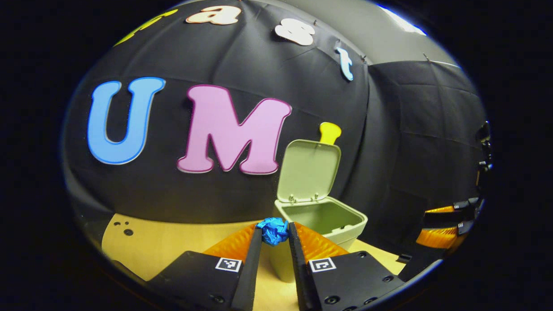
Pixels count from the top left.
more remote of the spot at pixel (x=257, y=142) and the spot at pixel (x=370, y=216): The spot at pixel (x=370, y=216)
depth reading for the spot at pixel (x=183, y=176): 0.386 meters
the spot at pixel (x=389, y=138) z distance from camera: 0.703 meters
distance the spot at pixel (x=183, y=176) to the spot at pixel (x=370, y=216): 1.004 meters
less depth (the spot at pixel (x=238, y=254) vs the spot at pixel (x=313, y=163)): The spot at pixel (x=238, y=254)
